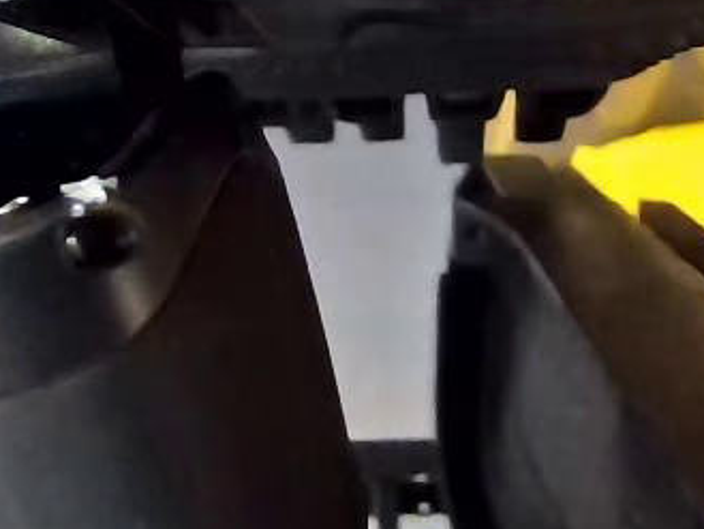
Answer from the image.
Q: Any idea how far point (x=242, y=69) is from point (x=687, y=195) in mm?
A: 77mm
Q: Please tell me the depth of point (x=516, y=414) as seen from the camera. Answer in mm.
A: 114mm
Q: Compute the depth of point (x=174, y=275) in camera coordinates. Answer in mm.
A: 61mm
